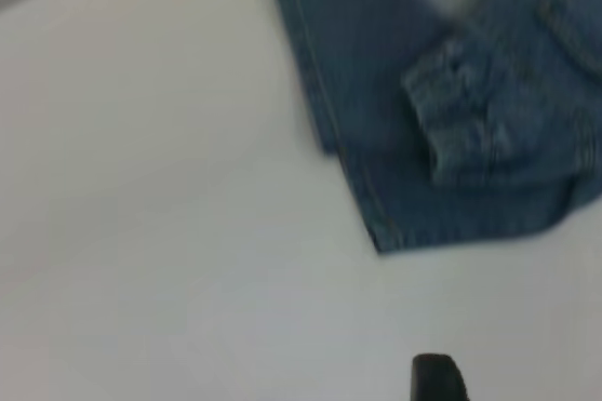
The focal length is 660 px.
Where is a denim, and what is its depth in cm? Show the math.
Pixel: (478, 129)
Opposite edges: (473, 11), (473, 240)
Size in pixels = 240 - 11 = 229 px
Physical size ≈ 18.5 cm
Distance = focal length * physical size / size in pixels = 660 * 18.5 / 229 = 53.3 cm
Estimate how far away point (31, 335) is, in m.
0.52
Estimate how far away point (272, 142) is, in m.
0.56
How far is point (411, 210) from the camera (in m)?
0.54
